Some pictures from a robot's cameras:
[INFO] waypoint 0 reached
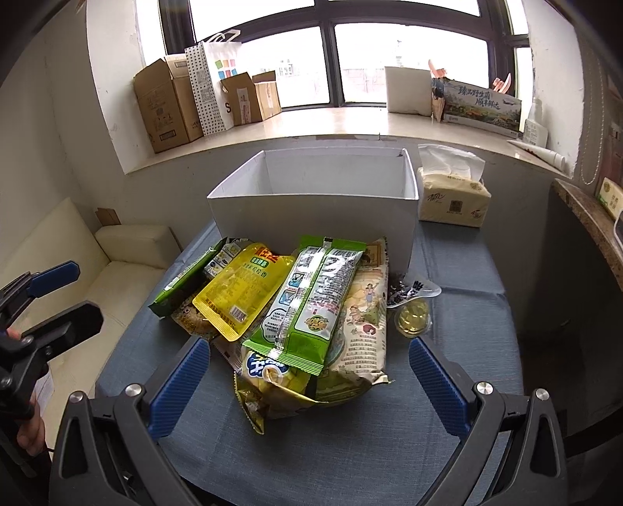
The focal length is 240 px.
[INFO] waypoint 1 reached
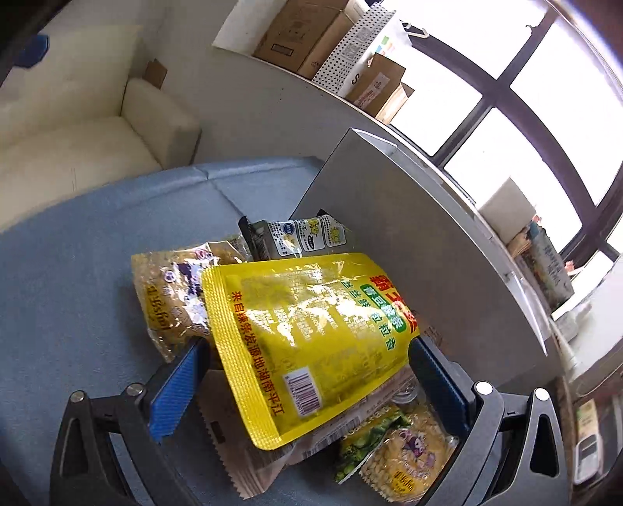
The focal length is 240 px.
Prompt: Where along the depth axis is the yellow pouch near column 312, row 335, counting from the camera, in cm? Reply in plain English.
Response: Estimated at 11.0 centimetres.

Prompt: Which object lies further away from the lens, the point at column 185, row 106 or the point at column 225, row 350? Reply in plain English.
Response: The point at column 185, row 106 is further.

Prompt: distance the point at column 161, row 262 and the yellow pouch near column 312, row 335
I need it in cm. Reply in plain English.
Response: Roughly 9.6 centimetres in a straight line.

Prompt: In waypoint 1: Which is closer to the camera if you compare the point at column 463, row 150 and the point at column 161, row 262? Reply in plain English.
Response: That's the point at column 161, row 262.

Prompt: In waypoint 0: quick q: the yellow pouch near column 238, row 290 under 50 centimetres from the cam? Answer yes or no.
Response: yes

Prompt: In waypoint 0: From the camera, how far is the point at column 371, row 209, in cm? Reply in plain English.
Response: 26.5 centimetres from the camera.

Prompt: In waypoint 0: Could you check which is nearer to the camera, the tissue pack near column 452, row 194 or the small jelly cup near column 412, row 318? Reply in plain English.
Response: The small jelly cup is closest.

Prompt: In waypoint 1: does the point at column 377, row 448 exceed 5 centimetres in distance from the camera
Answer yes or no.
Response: yes

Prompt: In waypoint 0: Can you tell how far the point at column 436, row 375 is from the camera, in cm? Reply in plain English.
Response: Somewhere near 7.8 centimetres.

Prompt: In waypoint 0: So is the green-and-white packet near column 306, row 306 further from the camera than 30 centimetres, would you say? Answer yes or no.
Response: no

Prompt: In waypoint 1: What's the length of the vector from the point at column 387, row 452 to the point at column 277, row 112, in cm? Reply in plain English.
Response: 60.5 centimetres

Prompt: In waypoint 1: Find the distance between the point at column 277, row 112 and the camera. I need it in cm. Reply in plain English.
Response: About 46.4 centimetres from the camera.

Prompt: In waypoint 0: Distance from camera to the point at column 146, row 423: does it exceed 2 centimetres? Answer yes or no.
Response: yes

